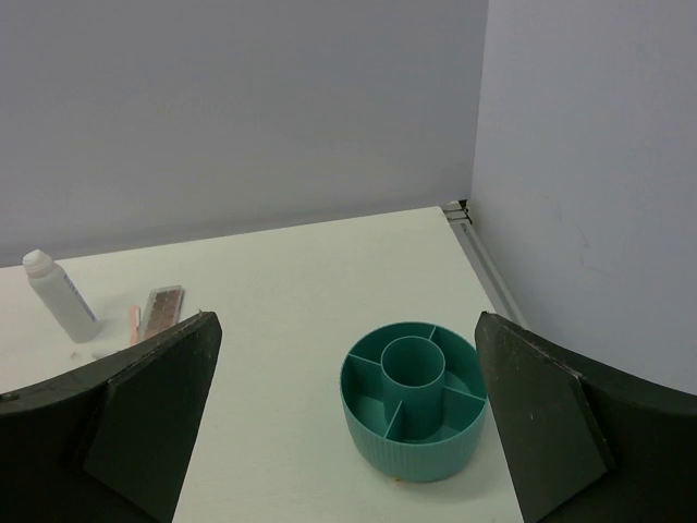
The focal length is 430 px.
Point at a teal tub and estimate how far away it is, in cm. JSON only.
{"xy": [408, 463], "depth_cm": 39.5}
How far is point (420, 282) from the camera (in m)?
0.67
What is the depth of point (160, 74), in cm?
65.9
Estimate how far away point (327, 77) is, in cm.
68.9
